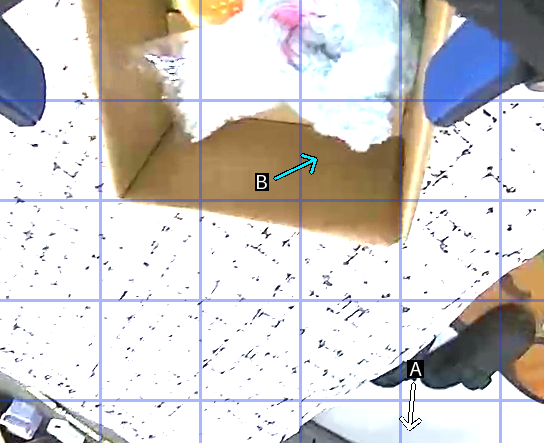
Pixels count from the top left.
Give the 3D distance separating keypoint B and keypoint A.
around 123.1 cm
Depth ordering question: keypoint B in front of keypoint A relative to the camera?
yes
